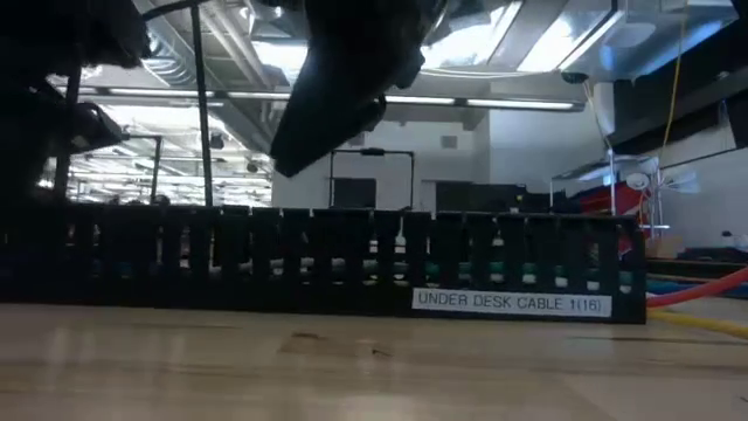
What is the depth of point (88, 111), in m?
0.29
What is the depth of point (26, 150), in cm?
23.1
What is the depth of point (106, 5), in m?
0.23
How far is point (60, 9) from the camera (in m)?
0.22
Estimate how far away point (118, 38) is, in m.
0.24
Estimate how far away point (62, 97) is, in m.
0.28
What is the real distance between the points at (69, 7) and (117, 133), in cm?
10.6
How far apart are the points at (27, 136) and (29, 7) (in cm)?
7.4
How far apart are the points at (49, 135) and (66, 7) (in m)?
0.08
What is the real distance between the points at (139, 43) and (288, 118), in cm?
15.6
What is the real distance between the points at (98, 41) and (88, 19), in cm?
1.9
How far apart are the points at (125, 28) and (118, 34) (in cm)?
0.9
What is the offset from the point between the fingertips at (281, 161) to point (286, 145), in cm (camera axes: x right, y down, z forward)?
0.7, -0.6, -1.8
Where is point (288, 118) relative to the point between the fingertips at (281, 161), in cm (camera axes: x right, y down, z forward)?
0.8, -1.9, -1.9
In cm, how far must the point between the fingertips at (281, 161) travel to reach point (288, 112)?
3.0
